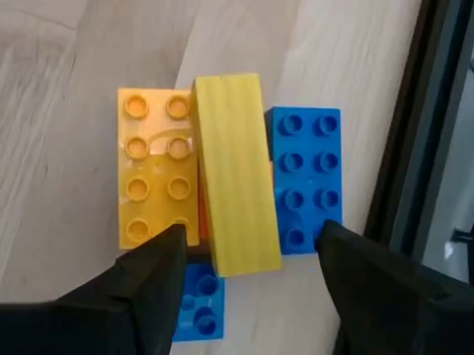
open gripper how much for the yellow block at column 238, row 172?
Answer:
About 2.5 centimeters.
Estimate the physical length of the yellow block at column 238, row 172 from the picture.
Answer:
Roughly 7.1 centimeters.
